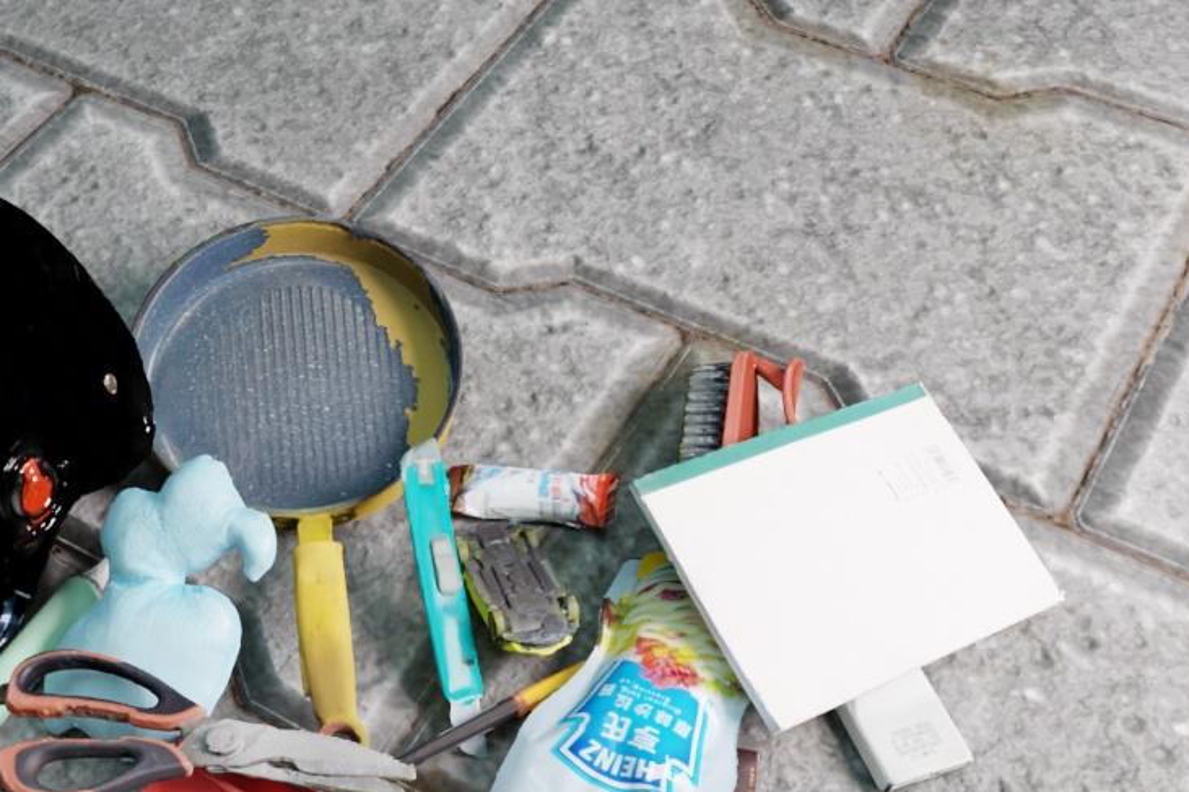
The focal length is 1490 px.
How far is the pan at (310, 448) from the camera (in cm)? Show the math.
Edge pixels: (327, 220), (327, 732)
Real span parallel to the image plane ≈ 28.9 cm
Span in the image = 732 - 220 = 512 px
Distance = focal length · real span / span in the image = 1490 · 28.9 / 512 = 84.1 cm
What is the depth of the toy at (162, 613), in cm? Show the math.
Edge pixels: (214, 457), (103, 737)
Real span parallel to the image plane ≈ 15.9 cm
Span in the image = √((214 - 103)² + (737 - 457)²) = 301 px
Distance = focal length · real span / span in the image = 1490 · 15.9 / 301 = 78.7 cm
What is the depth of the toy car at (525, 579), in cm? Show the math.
Edge pixels: (466, 520), (549, 656)
Real span parallel to the image plane ≈ 8.7 cm
Span in the image = √((549 - 466)² + (656 - 520)²) = 159 px
Distance = focal length · real span / span in the image = 1490 · 8.7 / 159 = 81.5 cm
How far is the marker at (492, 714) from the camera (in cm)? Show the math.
Edge pixels: (400, 761), (583, 665)
Real span parallel to the image plane ≈ 10.8 cm
Span in the image = √((583 - 400)² + (761 - 665)²) = 207 px
Distance = focal length · real span / span in the image = 1490 · 10.8 / 207 = 77.7 cm
